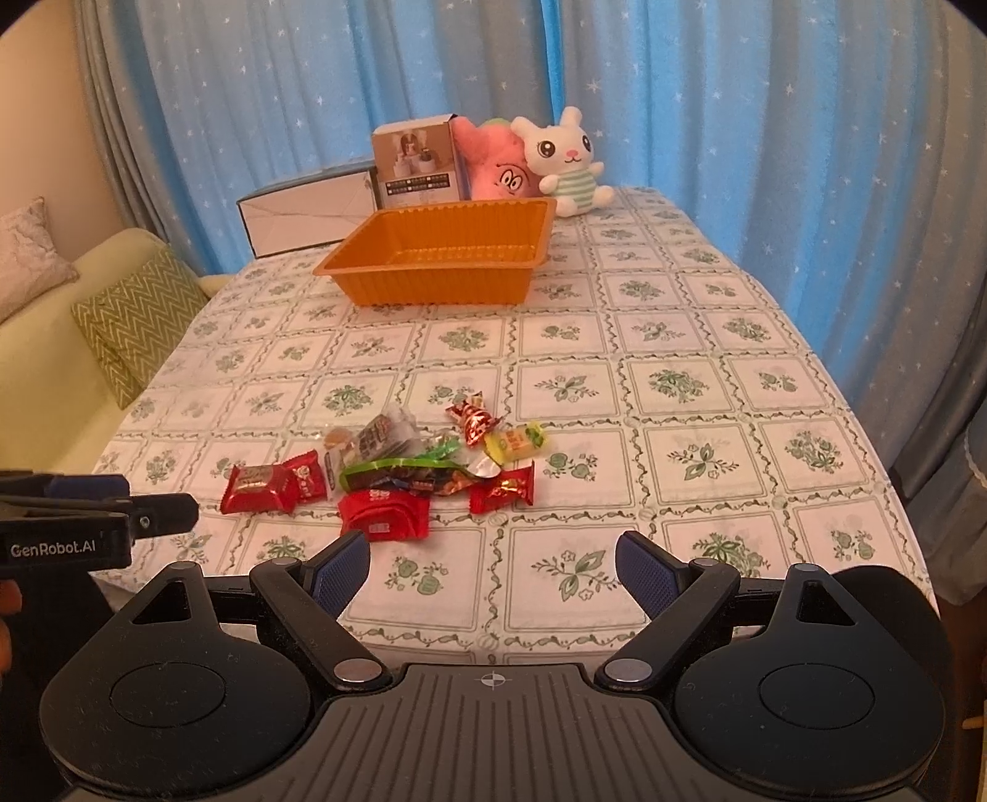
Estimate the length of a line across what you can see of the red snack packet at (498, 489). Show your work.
True size ≈ 4.4 cm
Edges: (470, 494), (533, 483)
Size in the image = √((533 - 470)² + (494 - 483)²) = 64 px
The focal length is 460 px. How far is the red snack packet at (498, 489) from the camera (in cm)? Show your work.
Depth = focal length × true size / size in the image = 460 × 4.4 / 64 = 31.6 cm
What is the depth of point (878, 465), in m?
0.28
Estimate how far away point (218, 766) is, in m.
0.03
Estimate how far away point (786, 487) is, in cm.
29.0
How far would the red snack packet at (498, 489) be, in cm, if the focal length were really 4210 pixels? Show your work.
Depth = focal length × true size / size in the image = 4210 × 4.4 / 64 = 289.4 cm
